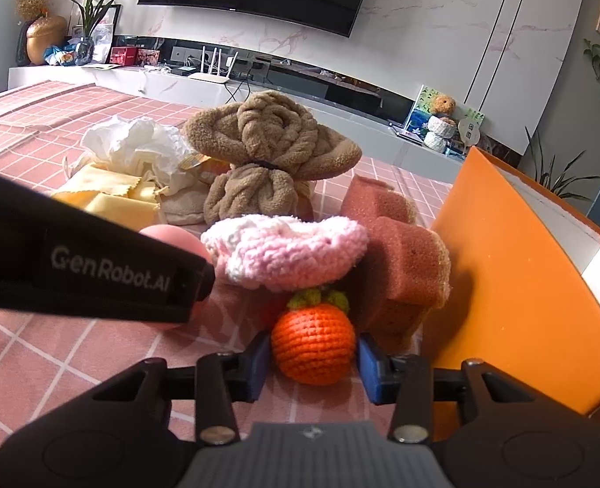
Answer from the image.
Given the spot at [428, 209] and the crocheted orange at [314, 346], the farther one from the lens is the spot at [428, 209].
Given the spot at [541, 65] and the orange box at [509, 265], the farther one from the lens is the spot at [541, 65].
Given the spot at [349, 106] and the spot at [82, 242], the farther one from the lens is the spot at [349, 106].
